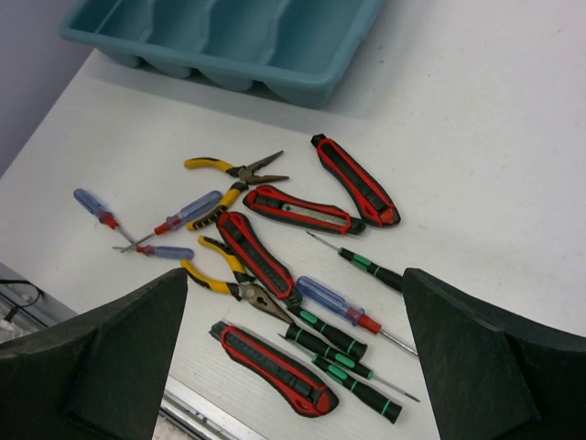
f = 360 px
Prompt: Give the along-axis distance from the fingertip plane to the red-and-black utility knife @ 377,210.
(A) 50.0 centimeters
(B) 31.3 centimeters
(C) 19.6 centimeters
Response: (C)

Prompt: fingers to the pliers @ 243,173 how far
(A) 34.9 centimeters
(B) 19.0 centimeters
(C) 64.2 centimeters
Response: (A)

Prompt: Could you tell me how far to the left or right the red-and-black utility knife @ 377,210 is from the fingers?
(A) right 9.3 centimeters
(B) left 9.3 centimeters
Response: (A)

